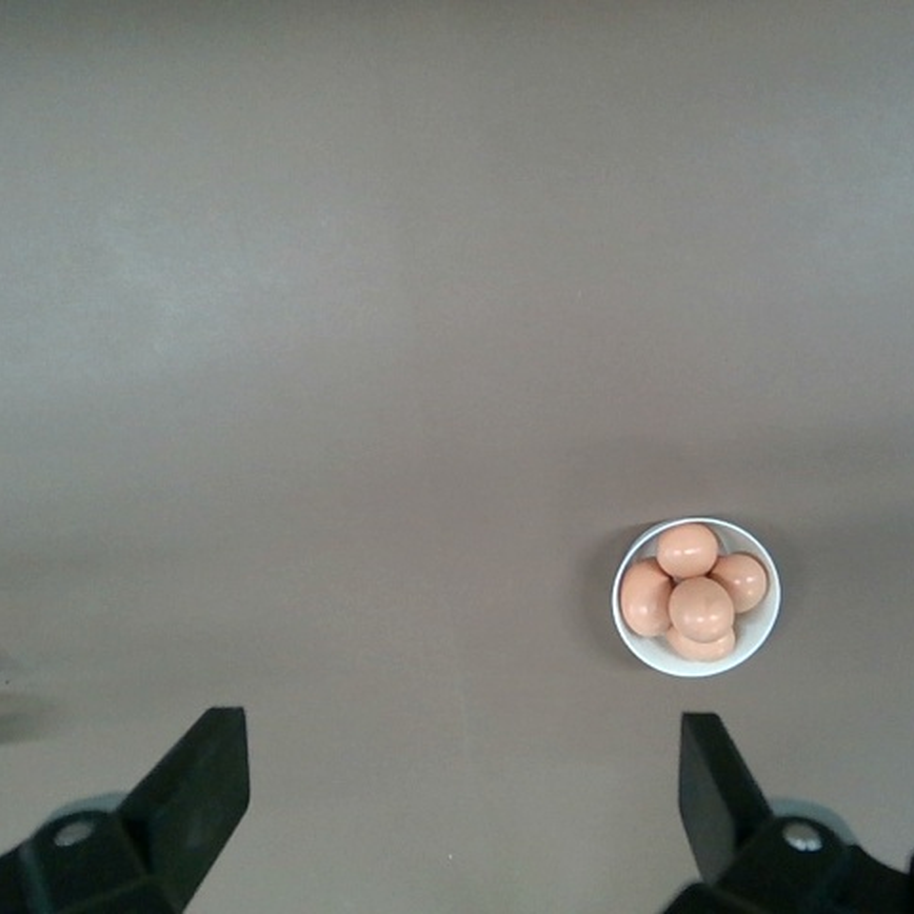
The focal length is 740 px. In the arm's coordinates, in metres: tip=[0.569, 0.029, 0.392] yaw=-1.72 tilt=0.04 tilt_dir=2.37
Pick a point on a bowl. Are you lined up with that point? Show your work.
Bowl: at (753, 627)
Spot straight below the gripper: (511, 461)
Error right in the image ≈ 0.174 m
Error up in the image ≈ -0.116 m
Image right, in the arm's axes = (cos(yaw), sin(yaw)) = (cos(-1.72), sin(-1.72)) = (-0.149, -0.989)
Image up, in the arm's axes = (-sin(yaw), cos(yaw)) = (0.989, -0.149)
Move = error right · image right + error up · image up = 0.174 · (-0.149, -0.989) + (-0.116) · (0.989, -0.149) = (-0.141, -0.155) m
Goal = tip + move = (0.569, 0.029) + (-0.141, -0.155) = (0.428, -0.126) m
Length of the move = √((-0.141)² + (-0.155)²) = 0.210 m
Lined up (within 0.02 m)? 0.210 ≥ 0.02, so no
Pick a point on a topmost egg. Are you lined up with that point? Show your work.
Topmost egg: at (690, 543)
Spot straight below the gripper: (511, 461)
Error right in the image ≈ 0.125 m
Error up in the image ≈ -0.051 m
Image right, in the arm's axes = (cos(yaw), sin(yaw)) = (cos(-1.72), sin(-1.72)) = (-0.149, -0.989)
Image up, in the arm's axes = (-sin(yaw), cos(yaw)) = (0.989, -0.149)
Move = error right · image right + error up · image up = 0.125 · (-0.149, -0.989) + (-0.051) · (0.989, -0.149) = (-0.069, -0.116) m
Goal = tip + move = (0.569, 0.029) + (-0.069, -0.116) = (0.500, -0.087) m
Length of the move = √((-0.069)² + (-0.116)²) = 0.135 m
Lined up (within 0.02 m)? 0.135 ≥ 0.02, so no
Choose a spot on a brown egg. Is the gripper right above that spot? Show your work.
Brown egg: at (648, 585)
Spot straight below the gripper: (511, 461)
Error right in the image ≈ 0.097 m
Error up in the image ≈ -0.083 m
Image right, in the arm's axes = (cos(yaw), sin(yaw)) = (cos(-1.72), sin(-1.72)) = (-0.149, -0.989)
Image up, in the arm's axes = (-sin(yaw), cos(yaw)) = (0.989, -0.149)
Move = error right · image right + error up · image up = 0.097 · (-0.149, -0.989) + (-0.083) · (0.989, -0.149) = (-0.097, -0.084) m
Goal = tip + move = (0.569, 0.029) + (-0.097, -0.084) = (0.472, -0.055) m
Length of the move = √((-0.097)² + (-0.084)²) = 0.128 m
Lined up (within 0.02 m)? 0.128 ≥ 0.02, so no
